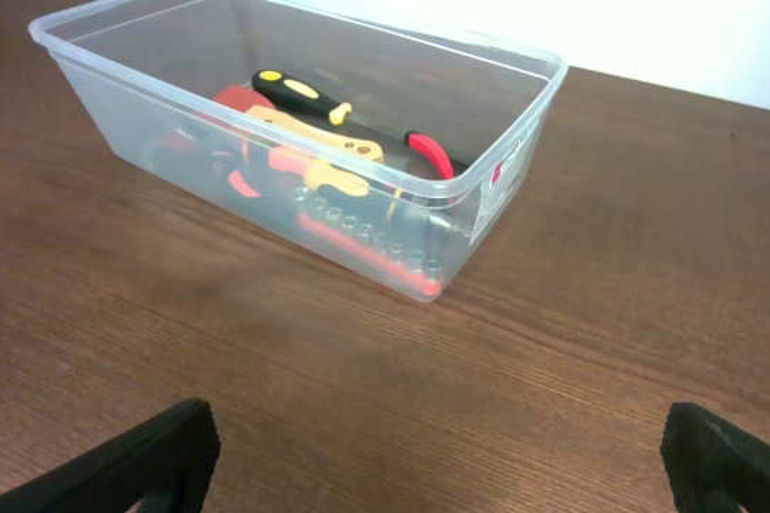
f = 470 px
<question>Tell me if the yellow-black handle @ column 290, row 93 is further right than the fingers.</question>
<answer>nope</answer>
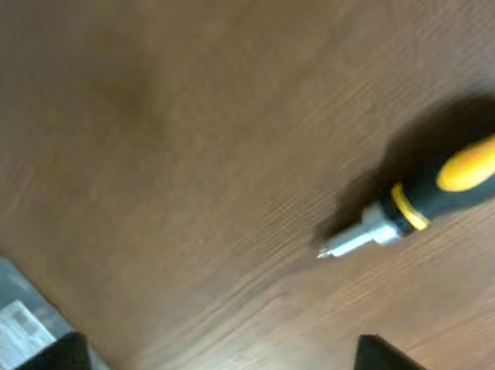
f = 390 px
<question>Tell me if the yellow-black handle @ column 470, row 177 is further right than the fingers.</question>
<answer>yep</answer>
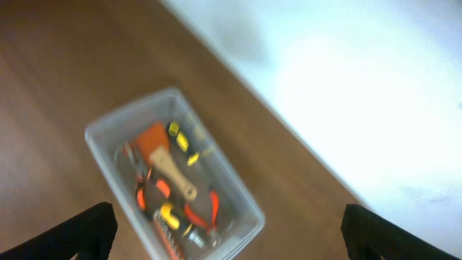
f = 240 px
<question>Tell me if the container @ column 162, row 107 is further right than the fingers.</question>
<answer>nope</answer>
